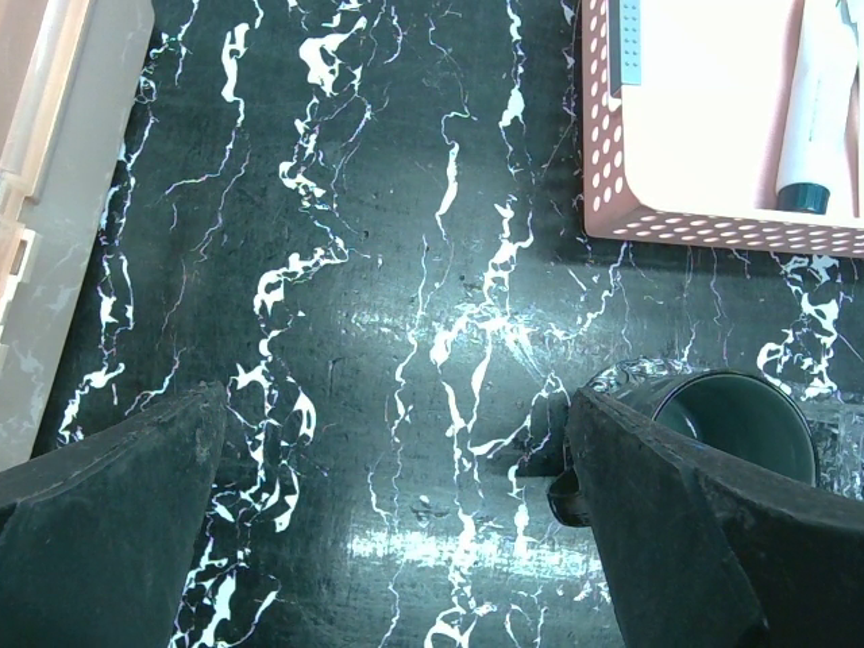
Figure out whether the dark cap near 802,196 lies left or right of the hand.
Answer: right
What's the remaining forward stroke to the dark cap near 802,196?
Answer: 21 centimetres
